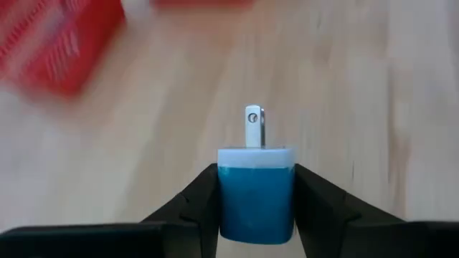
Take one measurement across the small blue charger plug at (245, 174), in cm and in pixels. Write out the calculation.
Real span ≈ 2.9 cm
Opposite edges: (218, 174), (293, 175)
Span in the image = √((293 - 218)² + (175 - 174)²) = 75 px
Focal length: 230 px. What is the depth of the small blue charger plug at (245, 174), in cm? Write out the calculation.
Depth = focal length × real span / span in the image = 230 × 2.9 / 75 = 8.9 cm
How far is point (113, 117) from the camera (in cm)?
21.5
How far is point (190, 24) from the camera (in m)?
0.25
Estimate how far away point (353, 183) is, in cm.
15.8
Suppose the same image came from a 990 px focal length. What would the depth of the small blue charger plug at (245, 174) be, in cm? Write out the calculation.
Depth = focal length × real span / span in the image = 990 × 2.9 / 75 = 38.3 cm
